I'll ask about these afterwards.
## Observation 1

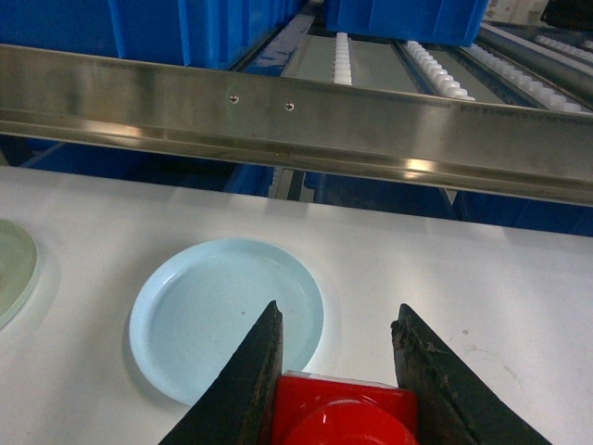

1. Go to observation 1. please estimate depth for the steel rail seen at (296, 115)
37.9 cm
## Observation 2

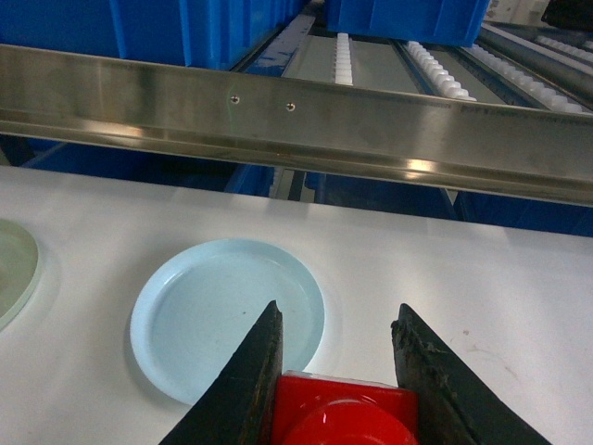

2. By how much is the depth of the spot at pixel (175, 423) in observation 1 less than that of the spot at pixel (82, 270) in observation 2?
9.7 cm
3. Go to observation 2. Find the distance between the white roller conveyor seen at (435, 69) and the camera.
59.6 cm
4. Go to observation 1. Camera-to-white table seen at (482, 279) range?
44.0 cm
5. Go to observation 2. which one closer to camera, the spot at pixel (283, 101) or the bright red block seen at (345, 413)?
The bright red block seen at (345, 413)
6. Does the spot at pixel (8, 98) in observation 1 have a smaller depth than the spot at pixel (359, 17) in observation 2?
Yes
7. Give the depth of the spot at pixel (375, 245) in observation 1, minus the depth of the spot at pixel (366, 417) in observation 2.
39.2 cm
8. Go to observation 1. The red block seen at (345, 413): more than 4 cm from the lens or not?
Yes
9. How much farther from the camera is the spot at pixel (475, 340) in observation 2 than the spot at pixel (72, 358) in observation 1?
5.1 cm
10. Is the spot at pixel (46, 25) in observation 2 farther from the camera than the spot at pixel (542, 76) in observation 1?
No
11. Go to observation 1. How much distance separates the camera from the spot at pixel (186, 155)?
42.0 cm
